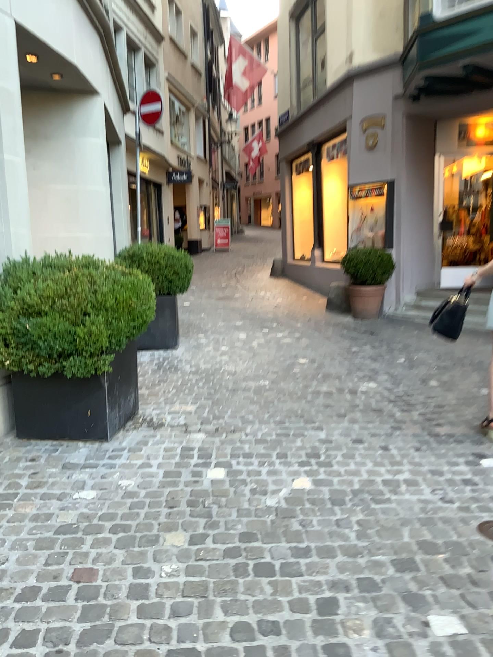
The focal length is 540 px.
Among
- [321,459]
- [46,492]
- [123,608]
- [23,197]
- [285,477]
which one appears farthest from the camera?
[23,197]

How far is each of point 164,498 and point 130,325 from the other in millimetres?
1107

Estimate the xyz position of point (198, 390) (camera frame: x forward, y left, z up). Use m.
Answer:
(4.45, 0.39, -0.56)

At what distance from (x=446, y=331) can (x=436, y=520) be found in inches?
52.5

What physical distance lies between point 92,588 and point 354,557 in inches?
39.8

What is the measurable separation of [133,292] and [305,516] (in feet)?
5.50

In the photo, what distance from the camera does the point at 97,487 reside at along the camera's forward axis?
2.74m

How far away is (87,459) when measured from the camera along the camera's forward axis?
3.09 m

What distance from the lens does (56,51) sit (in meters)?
4.33

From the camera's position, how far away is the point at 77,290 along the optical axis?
124 inches

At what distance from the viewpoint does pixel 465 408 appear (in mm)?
4020

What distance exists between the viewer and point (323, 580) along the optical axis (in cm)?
203

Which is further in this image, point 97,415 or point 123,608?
point 97,415

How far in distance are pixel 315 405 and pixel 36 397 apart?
1951mm

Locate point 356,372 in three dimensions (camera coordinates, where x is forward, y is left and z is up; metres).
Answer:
(4.96, -1.02, -0.46)

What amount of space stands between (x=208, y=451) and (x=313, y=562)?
119 cm

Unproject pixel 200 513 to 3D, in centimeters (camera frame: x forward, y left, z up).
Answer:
(251, 21, -88)

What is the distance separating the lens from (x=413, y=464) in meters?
3.04

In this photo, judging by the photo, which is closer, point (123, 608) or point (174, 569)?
point (123, 608)

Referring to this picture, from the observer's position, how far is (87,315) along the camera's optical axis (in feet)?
10.3

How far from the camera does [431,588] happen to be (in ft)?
6.51

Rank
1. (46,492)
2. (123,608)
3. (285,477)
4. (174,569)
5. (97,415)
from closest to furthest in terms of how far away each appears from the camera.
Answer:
(123,608), (174,569), (46,492), (285,477), (97,415)

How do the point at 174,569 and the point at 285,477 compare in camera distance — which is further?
the point at 285,477
